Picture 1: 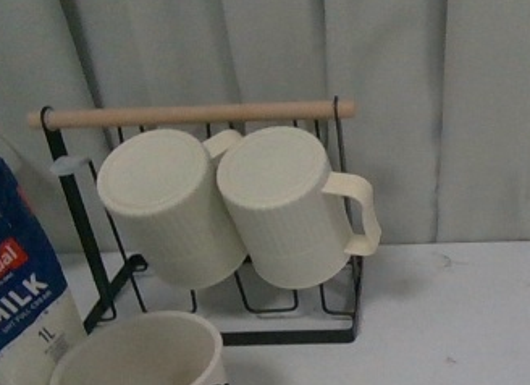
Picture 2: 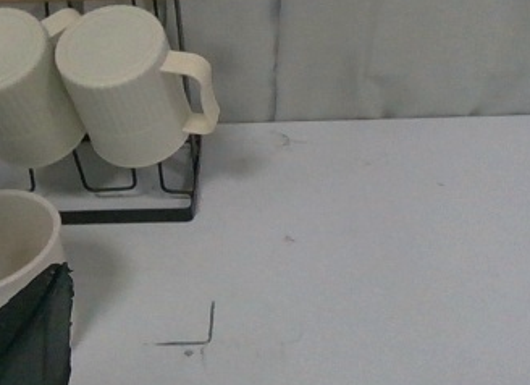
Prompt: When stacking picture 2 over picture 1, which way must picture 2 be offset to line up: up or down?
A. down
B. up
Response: A. down

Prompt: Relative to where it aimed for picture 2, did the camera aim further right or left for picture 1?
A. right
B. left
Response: B. left

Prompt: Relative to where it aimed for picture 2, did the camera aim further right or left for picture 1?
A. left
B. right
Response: A. left

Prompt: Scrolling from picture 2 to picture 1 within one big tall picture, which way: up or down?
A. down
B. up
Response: B. up

